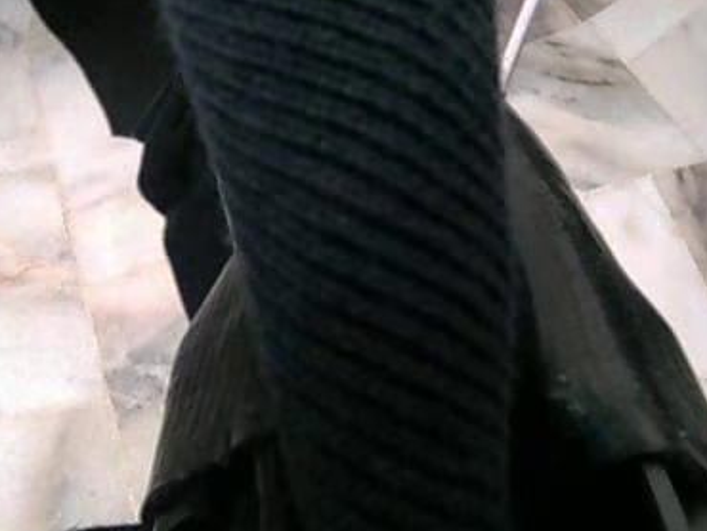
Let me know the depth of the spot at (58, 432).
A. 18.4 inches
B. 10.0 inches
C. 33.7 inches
C
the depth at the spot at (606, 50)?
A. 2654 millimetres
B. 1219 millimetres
B
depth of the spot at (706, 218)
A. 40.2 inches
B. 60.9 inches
A
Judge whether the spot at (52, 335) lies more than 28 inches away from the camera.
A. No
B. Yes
B
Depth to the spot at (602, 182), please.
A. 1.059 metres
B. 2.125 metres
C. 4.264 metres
A
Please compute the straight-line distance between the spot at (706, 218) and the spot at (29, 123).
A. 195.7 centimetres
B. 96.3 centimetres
B
